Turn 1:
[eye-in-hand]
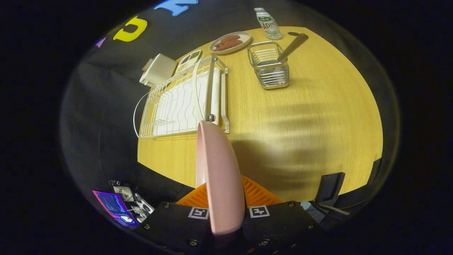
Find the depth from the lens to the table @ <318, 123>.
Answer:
17.9 cm
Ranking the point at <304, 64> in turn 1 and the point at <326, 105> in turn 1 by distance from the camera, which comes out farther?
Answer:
the point at <304, 64> in turn 1
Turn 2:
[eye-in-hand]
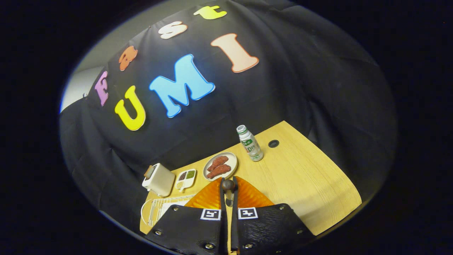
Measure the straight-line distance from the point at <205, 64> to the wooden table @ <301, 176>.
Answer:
72.0 cm
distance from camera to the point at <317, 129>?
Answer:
60.8 cm
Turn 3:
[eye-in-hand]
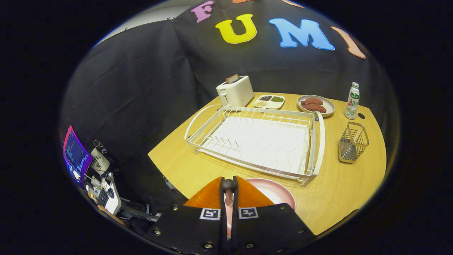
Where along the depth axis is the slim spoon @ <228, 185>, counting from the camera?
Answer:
10.8 cm
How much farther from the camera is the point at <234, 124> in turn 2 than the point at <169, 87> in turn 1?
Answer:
17.6 cm
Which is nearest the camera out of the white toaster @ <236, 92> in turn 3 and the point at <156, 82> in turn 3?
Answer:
the white toaster @ <236, 92> in turn 3
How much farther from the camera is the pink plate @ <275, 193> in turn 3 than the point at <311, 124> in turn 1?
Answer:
2.8 cm
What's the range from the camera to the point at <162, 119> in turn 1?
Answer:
44.1 cm
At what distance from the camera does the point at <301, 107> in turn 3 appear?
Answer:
43.4 cm
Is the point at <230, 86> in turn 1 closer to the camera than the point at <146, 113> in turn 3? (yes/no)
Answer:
yes
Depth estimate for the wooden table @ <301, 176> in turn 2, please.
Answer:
30.2 cm
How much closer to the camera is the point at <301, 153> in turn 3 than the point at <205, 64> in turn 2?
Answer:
23.4 cm
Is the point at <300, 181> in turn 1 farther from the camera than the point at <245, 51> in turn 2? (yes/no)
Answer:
no
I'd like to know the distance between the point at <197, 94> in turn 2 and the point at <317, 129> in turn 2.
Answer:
79.1 cm
